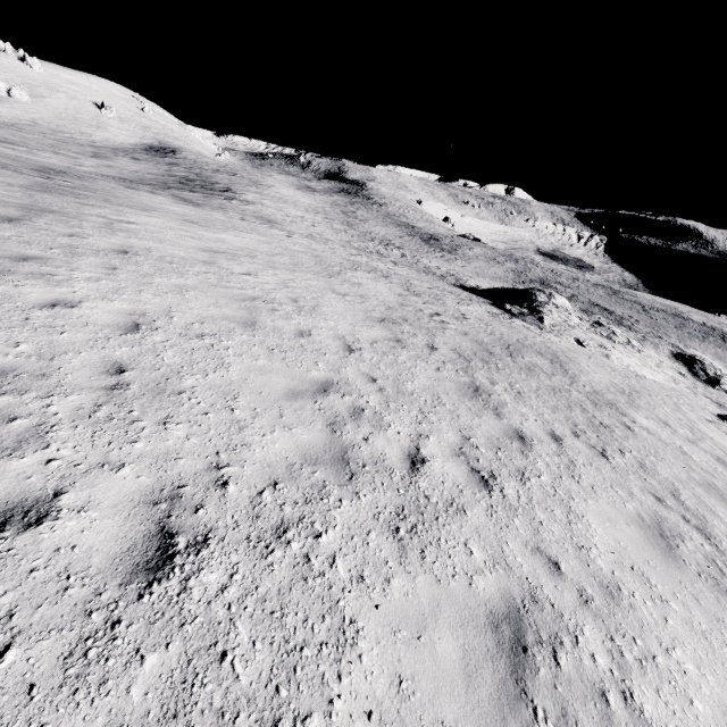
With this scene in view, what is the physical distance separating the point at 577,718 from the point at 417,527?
1885 millimetres

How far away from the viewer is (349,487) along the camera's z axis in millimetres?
4266

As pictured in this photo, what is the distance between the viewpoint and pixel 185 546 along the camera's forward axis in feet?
9.81

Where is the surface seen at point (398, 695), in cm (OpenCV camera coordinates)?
(25, 235, 257)

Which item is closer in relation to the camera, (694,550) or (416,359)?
(694,550)

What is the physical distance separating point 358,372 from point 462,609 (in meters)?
4.57

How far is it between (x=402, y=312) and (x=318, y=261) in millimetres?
6179

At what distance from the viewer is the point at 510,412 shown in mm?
8117

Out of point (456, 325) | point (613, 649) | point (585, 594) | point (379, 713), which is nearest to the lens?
point (379, 713)

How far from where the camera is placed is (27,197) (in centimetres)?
988

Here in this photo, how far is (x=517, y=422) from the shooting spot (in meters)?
7.79

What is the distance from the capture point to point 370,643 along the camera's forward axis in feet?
9.26

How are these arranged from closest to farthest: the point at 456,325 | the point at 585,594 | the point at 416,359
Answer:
the point at 585,594, the point at 416,359, the point at 456,325

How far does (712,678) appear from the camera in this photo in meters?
3.68

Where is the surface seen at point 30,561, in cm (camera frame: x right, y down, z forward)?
(-231, 137, 252)

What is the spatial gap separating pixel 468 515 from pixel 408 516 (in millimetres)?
899

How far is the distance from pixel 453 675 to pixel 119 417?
4008 millimetres

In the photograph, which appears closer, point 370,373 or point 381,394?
point 381,394

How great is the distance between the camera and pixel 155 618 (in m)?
2.49

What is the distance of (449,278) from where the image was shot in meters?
36.8

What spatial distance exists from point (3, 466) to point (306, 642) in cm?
288

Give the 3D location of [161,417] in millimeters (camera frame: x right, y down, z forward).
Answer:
(-2336, 625, 4211)

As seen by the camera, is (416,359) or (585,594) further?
(416,359)
